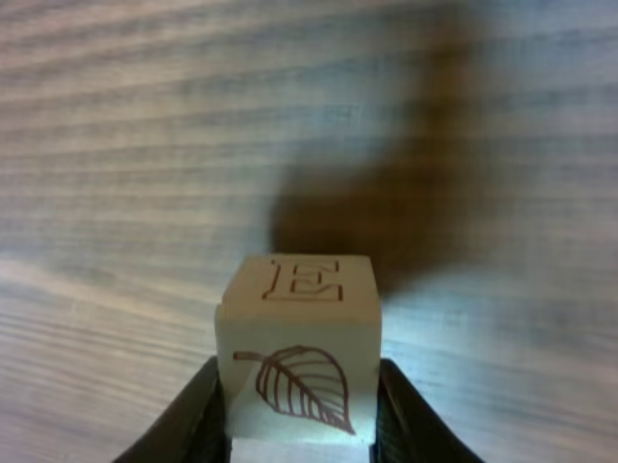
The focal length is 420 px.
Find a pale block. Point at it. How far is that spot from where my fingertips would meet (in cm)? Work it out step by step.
Where the fingertips would meet: pixel (298, 383), depth ≈ 9.5 cm
Pale block: pixel (298, 313), depth ≈ 8.2 cm
Forward = object depth − fingertip depth = 8.2 − 9.5 = -1.3 cm
Right of the fingertips ≈ 0.0 cm
Down from the fingertips ≈ -1.8 cm
Straight-line distance = √(forward² + right² + down²) = √((-1.3)² + 0.0² + (-1.8)²) = 2.2 cm
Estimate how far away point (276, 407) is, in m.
0.085
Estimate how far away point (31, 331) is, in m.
0.151
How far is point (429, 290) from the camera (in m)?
0.105
